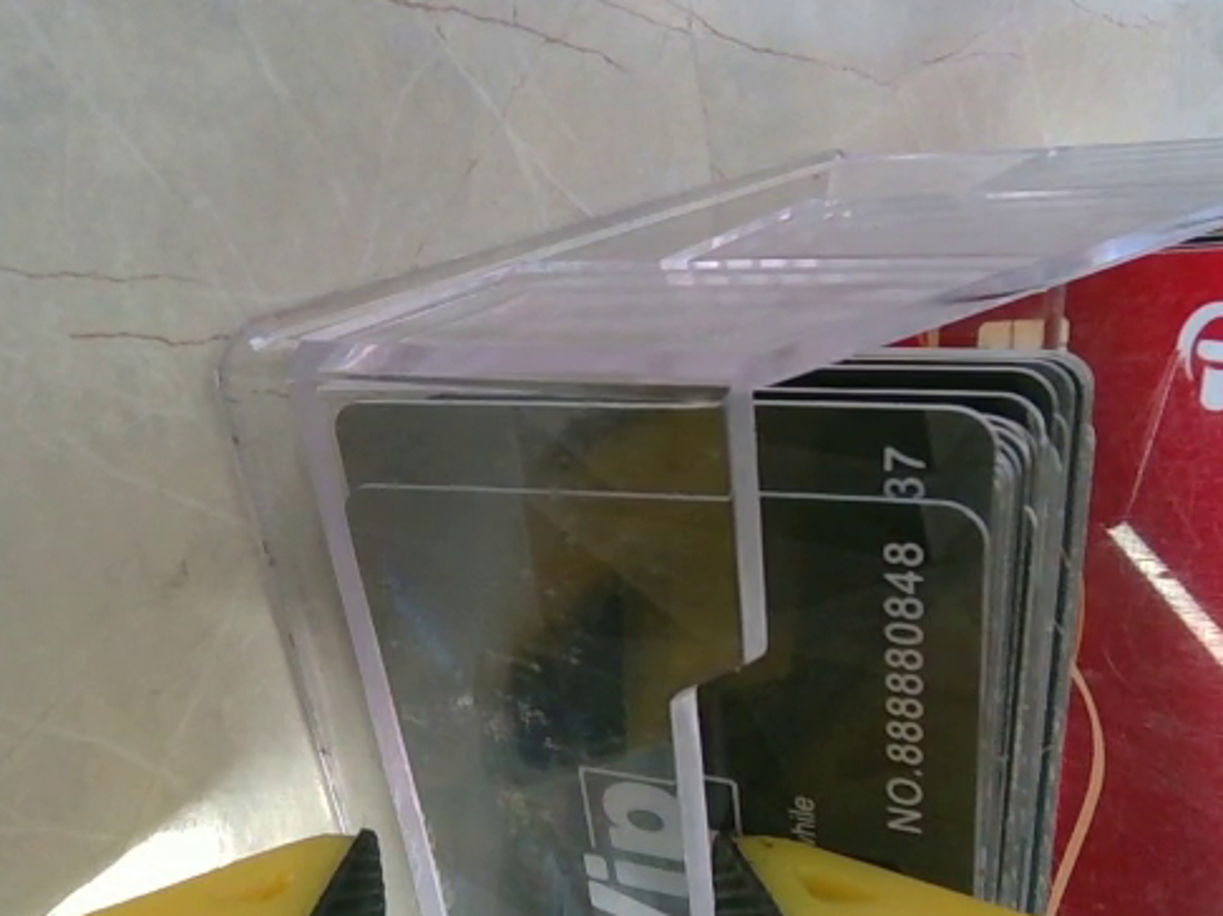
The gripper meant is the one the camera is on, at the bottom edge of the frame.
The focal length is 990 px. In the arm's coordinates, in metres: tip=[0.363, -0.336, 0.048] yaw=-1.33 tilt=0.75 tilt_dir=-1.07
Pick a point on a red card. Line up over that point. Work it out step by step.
Red card: at (1206, 590)
Spot straight below the gripper: (483, 845)
Error right in the image: about 0.062 m
Error up in the image: about 0.023 m
Image right, in the arm's axes = (cos(yaw), sin(yaw)) = (cos(-1.33), sin(-1.33)) = (0.238, -0.971)
Image up, in the arm's axes = (-sin(yaw), cos(yaw)) = (0.971, 0.238)
Move = error right * image right + error up * image up = 0.062 * (0.238, -0.971) + 0.023 * (0.971, 0.238) = (0.037, -0.055) m
Target = tip + move = (0.363, -0.336) + (0.037, -0.055) = (0.400, -0.391) m
Distance to move = sqrt(0.037^2 + (-0.055)^2) = 0.066 m
Already lined up (within 0.02 m)? 0.066 >= 0.02, so no
